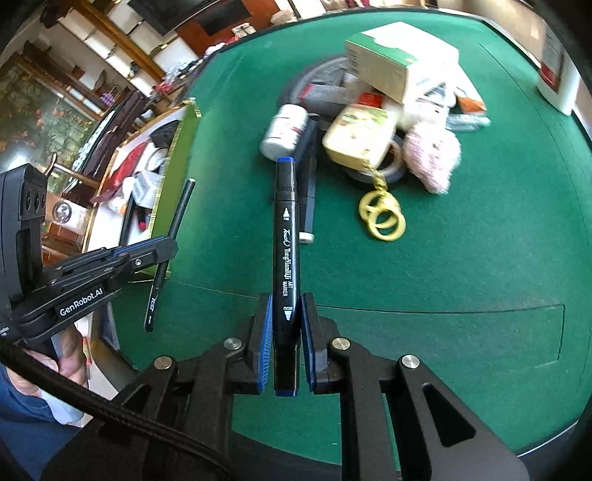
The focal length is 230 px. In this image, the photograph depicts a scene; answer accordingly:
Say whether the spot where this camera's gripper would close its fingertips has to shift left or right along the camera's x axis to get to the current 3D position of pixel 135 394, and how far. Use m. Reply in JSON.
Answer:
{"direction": "left", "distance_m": 0.049}

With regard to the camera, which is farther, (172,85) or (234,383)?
(172,85)

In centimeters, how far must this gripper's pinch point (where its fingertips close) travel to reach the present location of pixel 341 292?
6.5

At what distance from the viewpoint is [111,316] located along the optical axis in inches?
11.79

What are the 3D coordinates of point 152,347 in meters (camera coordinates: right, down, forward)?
(-0.175, 0.138, 0.241)

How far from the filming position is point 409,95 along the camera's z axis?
0.498ft

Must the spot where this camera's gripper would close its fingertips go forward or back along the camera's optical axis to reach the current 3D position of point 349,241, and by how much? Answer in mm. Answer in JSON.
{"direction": "forward", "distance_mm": 58}

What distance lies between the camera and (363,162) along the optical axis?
17.0cm

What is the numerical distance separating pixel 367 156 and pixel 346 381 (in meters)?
0.161

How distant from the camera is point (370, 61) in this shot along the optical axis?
0.144 metres

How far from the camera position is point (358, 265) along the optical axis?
7.00 inches

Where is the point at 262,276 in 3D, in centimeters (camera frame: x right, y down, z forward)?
(-2.1, 3.0, 21.0)

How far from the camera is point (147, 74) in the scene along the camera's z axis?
1744 mm

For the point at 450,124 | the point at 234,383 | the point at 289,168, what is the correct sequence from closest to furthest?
the point at 234,383 → the point at 289,168 → the point at 450,124

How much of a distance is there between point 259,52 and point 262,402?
640 mm

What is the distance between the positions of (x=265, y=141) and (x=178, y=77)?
2588 mm

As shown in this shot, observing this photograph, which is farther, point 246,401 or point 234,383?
point 246,401

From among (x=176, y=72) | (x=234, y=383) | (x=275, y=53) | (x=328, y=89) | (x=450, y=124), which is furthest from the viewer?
(x=176, y=72)

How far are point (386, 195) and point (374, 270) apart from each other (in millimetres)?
66

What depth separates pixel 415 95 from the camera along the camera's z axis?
0.157 metres

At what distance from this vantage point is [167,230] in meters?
0.271

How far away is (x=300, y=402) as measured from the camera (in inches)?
6.19

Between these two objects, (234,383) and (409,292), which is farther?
(409,292)

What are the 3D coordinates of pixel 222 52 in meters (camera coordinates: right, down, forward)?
(-0.196, -0.600, 0.505)

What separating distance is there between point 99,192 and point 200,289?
330 millimetres

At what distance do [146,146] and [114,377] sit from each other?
46.7 cm

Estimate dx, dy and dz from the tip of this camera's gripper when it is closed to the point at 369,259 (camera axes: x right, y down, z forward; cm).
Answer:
(6.7, -2.4, 4.6)
